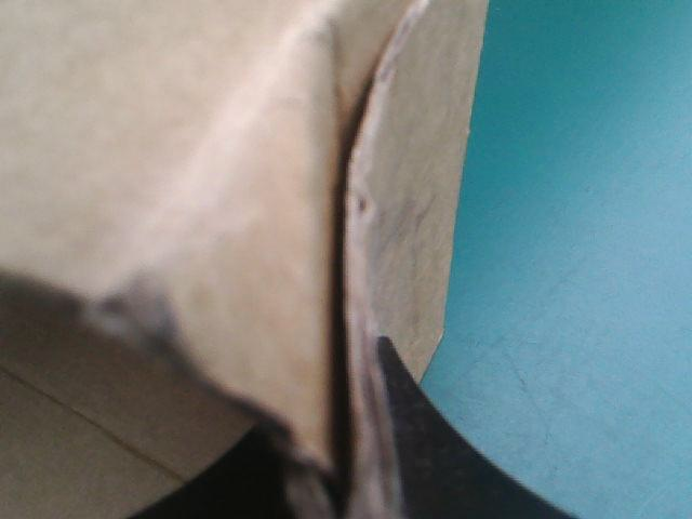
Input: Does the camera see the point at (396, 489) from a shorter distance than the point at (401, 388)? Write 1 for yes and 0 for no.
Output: 1
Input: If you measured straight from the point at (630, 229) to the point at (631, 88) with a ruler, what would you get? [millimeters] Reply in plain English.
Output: In the real scene, the point at (630, 229) and the point at (631, 88) are separated by 87 millimetres, point to point.
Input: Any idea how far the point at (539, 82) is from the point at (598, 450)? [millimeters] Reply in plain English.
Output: The point at (539, 82) and the point at (598, 450) are 189 millimetres apart.
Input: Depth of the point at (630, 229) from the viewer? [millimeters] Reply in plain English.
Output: The estimated depth of the point at (630, 229) from the camera is 247 millimetres.
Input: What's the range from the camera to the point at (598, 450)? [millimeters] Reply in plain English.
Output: The scene depth at the point at (598, 450) is 207 millimetres.
